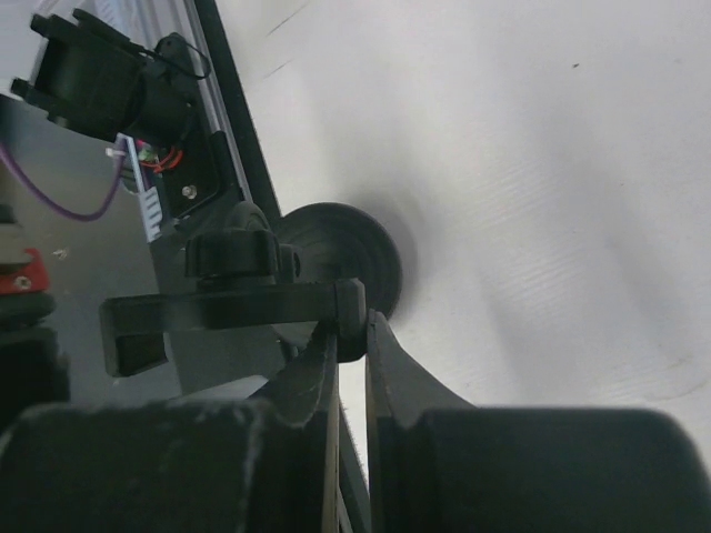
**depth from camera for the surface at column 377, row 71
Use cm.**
~36.2 cm

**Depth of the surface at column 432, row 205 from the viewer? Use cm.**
~33.1 cm

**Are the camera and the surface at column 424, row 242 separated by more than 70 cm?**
No

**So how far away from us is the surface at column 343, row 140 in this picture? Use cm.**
~37.1 cm

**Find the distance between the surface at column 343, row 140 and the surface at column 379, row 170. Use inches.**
~1.8 in

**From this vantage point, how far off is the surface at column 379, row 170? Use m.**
~0.354 m

